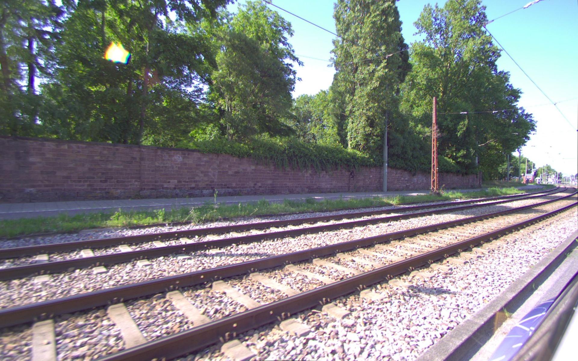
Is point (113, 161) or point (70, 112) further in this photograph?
point (113, 161)

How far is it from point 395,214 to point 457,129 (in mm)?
28783

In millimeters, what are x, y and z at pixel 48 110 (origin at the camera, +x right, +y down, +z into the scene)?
(-8733, -2357, 11015)

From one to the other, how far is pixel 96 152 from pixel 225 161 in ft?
19.4

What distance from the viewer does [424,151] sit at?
30847 millimetres

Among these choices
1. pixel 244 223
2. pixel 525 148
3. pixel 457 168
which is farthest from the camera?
pixel 525 148

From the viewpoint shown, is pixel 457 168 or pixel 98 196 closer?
pixel 98 196

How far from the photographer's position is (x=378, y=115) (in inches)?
885

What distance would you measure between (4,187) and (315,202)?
459 inches

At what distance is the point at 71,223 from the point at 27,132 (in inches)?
253

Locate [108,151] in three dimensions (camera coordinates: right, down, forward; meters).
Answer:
(-7.43, -1.05, 12.59)

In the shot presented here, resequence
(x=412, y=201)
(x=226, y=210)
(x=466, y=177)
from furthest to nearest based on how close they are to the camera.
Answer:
1. (x=466, y=177)
2. (x=412, y=201)
3. (x=226, y=210)

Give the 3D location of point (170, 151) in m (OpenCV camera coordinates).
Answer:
(-5.49, -1.19, 14.27)

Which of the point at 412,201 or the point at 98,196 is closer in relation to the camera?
the point at 98,196

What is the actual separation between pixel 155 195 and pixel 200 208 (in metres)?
4.64

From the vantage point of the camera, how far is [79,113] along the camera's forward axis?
11.6m

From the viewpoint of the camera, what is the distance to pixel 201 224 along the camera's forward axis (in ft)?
28.8

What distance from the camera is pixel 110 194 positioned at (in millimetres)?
12640

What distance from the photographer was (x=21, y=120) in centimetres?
1089

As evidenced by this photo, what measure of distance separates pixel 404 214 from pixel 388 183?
1492cm

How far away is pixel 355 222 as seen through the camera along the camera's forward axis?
8742 millimetres

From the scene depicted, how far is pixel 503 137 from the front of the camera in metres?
45.0

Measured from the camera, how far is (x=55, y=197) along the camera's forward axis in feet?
37.6
